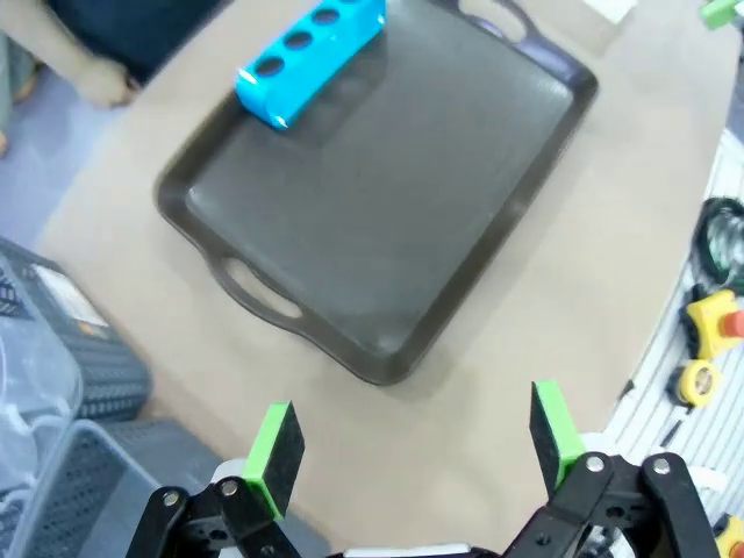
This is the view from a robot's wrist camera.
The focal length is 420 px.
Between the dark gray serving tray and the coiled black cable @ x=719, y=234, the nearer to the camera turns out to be the dark gray serving tray.
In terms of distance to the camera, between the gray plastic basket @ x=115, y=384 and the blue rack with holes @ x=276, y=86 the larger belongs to the blue rack with holes.
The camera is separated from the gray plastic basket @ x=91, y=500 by 30 cm.
